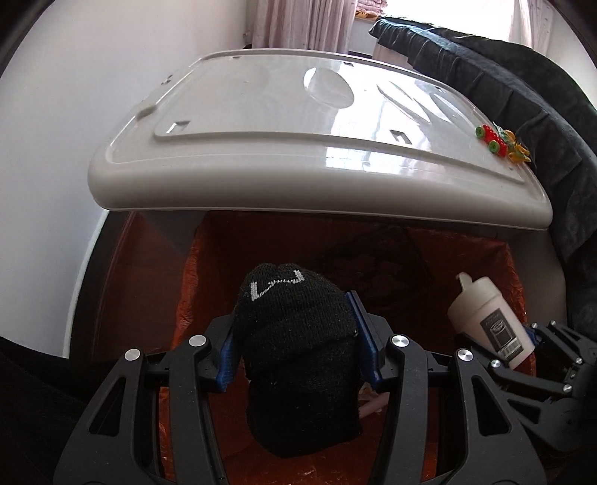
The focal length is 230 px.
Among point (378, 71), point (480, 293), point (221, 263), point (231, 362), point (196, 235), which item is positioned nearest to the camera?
point (231, 362)

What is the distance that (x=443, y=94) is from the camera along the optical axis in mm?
351

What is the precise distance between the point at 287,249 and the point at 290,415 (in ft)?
0.57

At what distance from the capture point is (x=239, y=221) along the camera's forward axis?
0.20 metres

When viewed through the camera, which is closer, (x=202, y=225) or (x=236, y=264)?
(x=202, y=225)

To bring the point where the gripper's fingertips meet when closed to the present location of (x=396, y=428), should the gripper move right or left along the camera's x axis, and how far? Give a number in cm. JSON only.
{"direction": "right", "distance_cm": 2.4}

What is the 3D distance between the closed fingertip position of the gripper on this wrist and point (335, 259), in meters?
0.12

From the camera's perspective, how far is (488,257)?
214 mm

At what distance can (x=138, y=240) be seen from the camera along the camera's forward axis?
19.71 inches

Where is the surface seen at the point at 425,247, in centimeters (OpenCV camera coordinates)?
(13.0, 0.5, 21.6)

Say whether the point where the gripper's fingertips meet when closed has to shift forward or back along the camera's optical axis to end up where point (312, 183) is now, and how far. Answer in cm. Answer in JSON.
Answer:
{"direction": "forward", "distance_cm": 2.0}

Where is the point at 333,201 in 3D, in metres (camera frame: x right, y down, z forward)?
(0.023, -0.028, 0.155)

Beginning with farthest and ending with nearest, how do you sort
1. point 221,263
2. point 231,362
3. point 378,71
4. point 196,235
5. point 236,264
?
point 378,71
point 236,264
point 221,263
point 196,235
point 231,362

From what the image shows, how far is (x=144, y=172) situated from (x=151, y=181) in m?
0.01

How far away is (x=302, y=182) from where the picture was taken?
0.490ft

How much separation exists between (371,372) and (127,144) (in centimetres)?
26.7

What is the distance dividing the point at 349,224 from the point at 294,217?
0.05m

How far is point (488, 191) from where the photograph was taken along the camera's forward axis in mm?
170

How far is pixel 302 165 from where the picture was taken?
0.15 metres

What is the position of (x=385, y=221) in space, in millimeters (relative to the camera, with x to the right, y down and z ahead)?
(75, -19, 194)

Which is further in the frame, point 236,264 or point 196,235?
point 236,264

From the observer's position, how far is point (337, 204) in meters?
0.16

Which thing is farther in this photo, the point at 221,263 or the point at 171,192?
the point at 221,263

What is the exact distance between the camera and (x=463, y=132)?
253mm

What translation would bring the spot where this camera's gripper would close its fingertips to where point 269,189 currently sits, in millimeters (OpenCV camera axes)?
(-20, -70, 18)

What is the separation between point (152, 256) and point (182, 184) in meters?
0.46
